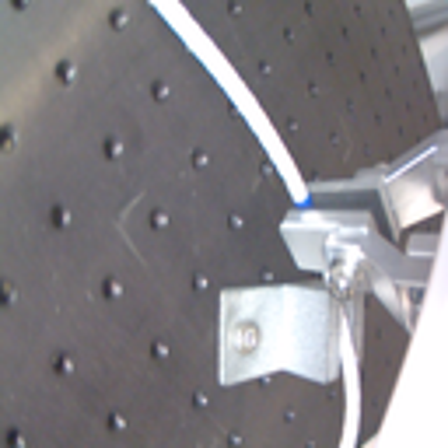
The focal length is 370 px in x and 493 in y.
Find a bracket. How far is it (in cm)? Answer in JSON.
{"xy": [271, 334], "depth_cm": 15.7}
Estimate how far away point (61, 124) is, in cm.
10.7
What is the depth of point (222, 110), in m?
0.15
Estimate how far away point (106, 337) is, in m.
0.12
